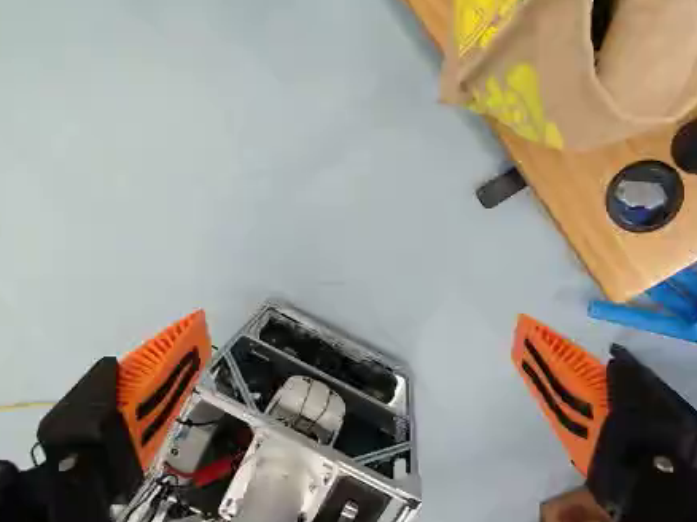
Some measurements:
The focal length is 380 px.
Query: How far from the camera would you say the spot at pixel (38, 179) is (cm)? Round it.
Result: 136 cm
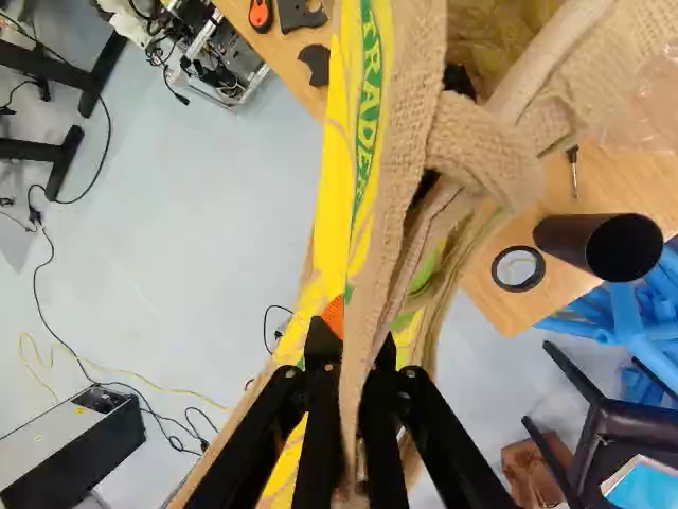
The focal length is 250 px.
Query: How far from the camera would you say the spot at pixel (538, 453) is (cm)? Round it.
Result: 123 cm
